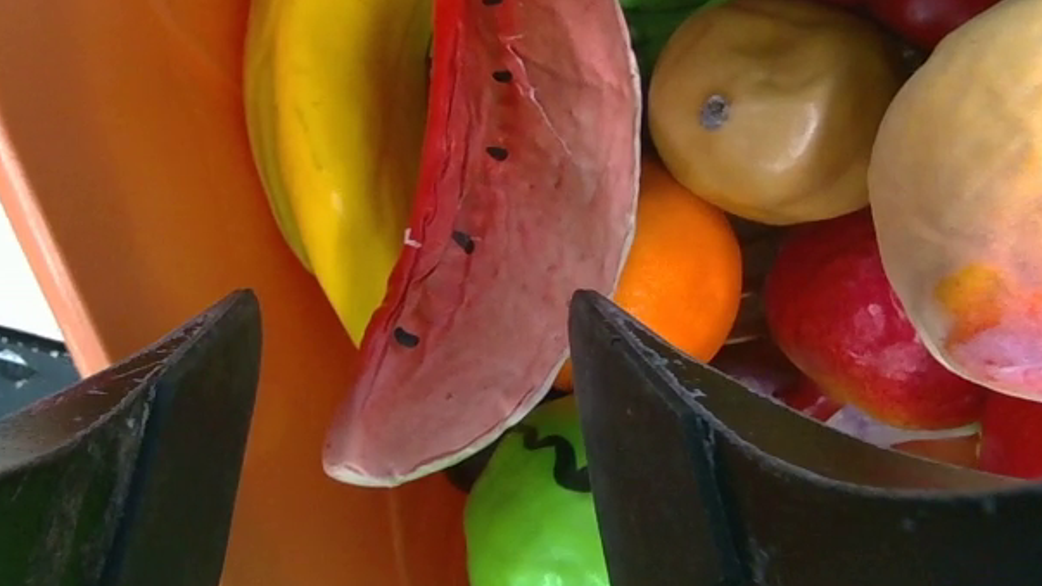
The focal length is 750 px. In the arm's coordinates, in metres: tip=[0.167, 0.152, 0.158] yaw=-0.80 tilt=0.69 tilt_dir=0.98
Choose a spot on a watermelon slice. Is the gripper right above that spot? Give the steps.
Watermelon slice: at (517, 237)
Where the gripper would land: (426, 276)
Gap right in the image ≈ 0.019 m
Gap up in the image ≈ 0.007 m
Image right, in the arm's axes = (cos(yaw), sin(yaw)) = (cos(-0.80), sin(-0.80)) = (0.697, -0.717)
Image up, in the arm's axes = (-sin(yaw), cos(yaw)) = (0.717, 0.697)
Move = gap right · image right + gap up · image up = 0.019 · (0.697, -0.717) + 0.007 · (0.717, 0.697) = (0.018, -0.009) m
New position = tip + move = (0.167, 0.152) + (0.018, -0.009) = (0.185, 0.143) m
Length of the move = √(0.018² + (-0.009)²) = 0.02012 m
Lined up (within 0.02 m)? 0.02012 ≥ 0.02, so no
